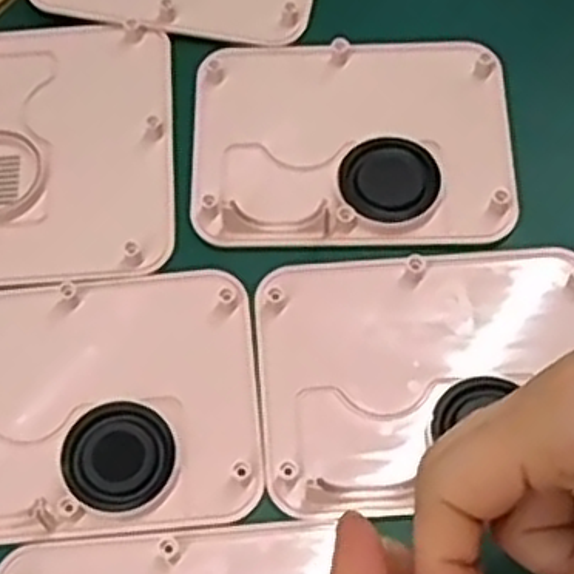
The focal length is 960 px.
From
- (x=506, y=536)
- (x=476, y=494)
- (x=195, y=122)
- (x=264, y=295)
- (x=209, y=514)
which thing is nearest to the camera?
(x=476, y=494)

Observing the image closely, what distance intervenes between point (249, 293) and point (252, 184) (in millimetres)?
51

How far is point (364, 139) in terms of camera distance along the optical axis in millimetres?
391

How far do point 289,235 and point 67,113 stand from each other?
0.112 meters

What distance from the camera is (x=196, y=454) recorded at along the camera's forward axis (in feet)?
1.083

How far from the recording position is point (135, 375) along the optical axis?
34.7 centimetres

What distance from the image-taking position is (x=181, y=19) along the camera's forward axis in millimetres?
422

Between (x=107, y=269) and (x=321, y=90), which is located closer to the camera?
(x=107, y=269)

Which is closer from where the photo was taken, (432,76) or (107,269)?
(107,269)

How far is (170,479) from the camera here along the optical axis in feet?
1.069

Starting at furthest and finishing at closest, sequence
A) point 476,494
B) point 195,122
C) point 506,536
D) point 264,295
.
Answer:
point 195,122, point 264,295, point 506,536, point 476,494

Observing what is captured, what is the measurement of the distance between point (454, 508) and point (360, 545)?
0.029m

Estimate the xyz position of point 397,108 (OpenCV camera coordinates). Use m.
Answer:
(0.045, -0.073, 0.399)

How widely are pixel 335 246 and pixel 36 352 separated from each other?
0.394 feet

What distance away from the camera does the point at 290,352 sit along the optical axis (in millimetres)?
349

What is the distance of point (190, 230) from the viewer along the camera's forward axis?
377 mm

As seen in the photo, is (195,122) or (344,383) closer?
(344,383)

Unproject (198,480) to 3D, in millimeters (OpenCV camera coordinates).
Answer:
(-31, 66, 326)

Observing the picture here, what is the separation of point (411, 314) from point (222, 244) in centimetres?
7.7

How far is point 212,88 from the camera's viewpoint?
40.6 cm

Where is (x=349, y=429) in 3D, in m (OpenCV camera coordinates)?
(0.022, 0.050, 0.338)

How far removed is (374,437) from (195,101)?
162mm

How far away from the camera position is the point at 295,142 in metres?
0.396
